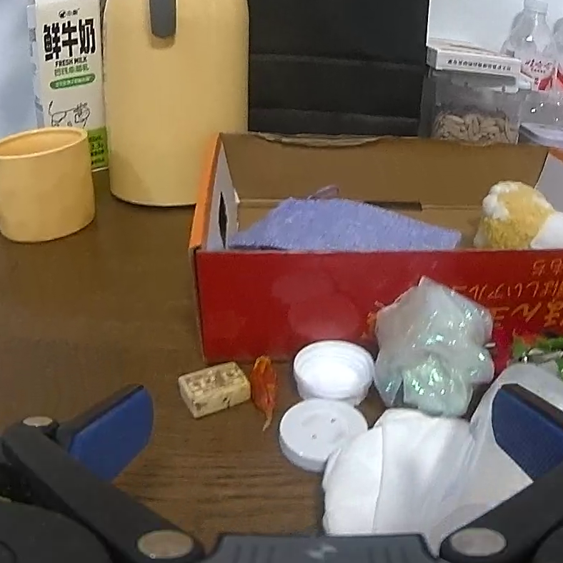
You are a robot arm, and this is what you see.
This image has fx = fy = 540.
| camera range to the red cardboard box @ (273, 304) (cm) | 26.8 |
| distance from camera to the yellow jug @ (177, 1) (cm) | 39.3 |
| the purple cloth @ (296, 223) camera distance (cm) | 37.1 |
